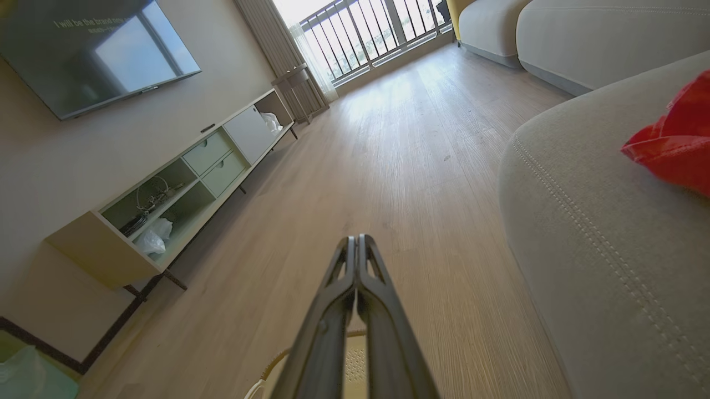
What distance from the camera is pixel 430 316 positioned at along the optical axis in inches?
23.87

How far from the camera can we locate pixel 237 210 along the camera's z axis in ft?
5.90

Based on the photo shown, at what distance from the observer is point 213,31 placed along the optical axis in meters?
2.54

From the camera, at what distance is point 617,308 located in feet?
0.67

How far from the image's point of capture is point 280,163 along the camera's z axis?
7.279 ft

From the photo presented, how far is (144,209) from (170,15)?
177.2 centimetres

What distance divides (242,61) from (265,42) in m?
0.55

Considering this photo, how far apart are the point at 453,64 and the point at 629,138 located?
2255 mm

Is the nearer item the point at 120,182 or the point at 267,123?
the point at 120,182

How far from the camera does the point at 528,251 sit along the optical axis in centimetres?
38.1

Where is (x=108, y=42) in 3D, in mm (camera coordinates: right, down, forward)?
(-1419, -910, 1531)

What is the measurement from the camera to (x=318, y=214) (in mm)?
1235

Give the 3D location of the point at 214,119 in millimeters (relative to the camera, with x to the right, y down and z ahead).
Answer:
(-1103, -630, 2176)

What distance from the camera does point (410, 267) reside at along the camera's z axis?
0.74 m

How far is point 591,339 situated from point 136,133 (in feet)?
6.79

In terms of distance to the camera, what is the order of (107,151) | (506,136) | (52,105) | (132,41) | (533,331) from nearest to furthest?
(533,331)
(506,136)
(52,105)
(107,151)
(132,41)

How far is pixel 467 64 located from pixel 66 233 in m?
2.47

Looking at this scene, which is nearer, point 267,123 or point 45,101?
point 45,101

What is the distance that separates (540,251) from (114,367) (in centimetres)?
148.1

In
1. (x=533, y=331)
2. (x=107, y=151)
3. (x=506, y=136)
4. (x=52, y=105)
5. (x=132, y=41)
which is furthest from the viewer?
(x=132, y=41)

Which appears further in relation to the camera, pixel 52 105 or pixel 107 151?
pixel 107 151

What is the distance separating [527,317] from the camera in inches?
20.30

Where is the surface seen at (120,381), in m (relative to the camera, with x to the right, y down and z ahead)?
(-0.844, 0.659, 0.956)
